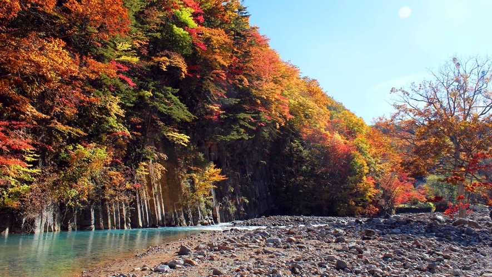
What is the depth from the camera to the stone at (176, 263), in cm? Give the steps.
Opposite edges: (166, 264), (183, 261)
True size across the line of sight ~ 32.2 cm
Size in pixels = sqrt((183 - 166)**2 + (264 - 261)**2) = 17 px
Focal length ~ 320 px
Depth = focal length * true size / size in pixels = 320 * 32.2 / 17 = 606.1 cm
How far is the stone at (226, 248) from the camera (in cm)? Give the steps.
Opposite edges: (218, 247), (234, 248)
True size across the line of sight ~ 39.6 cm
Size in pixels = sqrt((234 - 218)**2 + (248 - 247)**2) = 16 px
Depth = focal length * true size / size in pixels = 320 * 39.6 / 16 = 792.0 cm
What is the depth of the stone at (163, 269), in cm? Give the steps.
Opposite edges: (154, 268), (170, 269)
True size across the line of sight ~ 29.3 cm
Size in pixels = sqrt((170 - 154)**2 + (269 - 268)**2) = 16 px
Depth = focal length * true size / size in pixels = 320 * 29.3 / 16 = 586.0 cm
